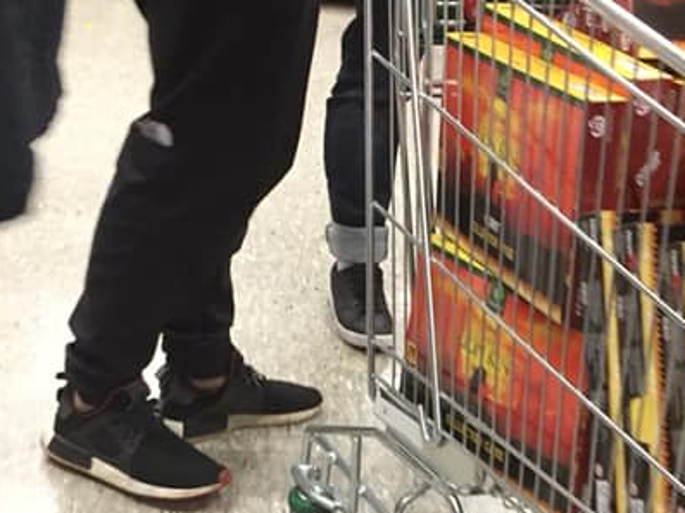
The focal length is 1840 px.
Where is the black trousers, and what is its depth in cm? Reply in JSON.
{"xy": [201, 126], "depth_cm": 217.0}
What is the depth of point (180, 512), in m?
2.411
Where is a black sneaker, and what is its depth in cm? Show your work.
Location: (131, 449)
Edges: (56, 420), (225, 486)
Size in the image = sqrt((225 - 56)^2 + (486 - 420)^2) = 181 px
Real size ≈ 23.9 cm
Distance from the camera = focal length * real size / size in the image = 1840 * 23.9 / 181 = 243.0 cm
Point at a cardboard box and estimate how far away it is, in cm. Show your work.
Location: (502, 377)
Edges: (433, 256), (575, 494)
Size in the image = sqrt((575 - 433)^2 + (494 - 256)^2) = 277 px
Real size ≈ 27.9 cm
Distance from the camera = focal length * real size / size in the image = 1840 * 27.9 / 277 = 185.3 cm
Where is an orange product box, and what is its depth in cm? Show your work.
Location: (528, 163)
Edges: (501, 25), (563, 318)
Size in the image = sqrt((563 - 501)^2 + (318 - 25)^2) = 299 px
Real size ≈ 28.6 cm
Distance from the camera = focal length * real size / size in the image = 1840 * 28.6 / 299 = 176.0 cm
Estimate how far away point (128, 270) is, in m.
2.273
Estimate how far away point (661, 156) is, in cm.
169.1
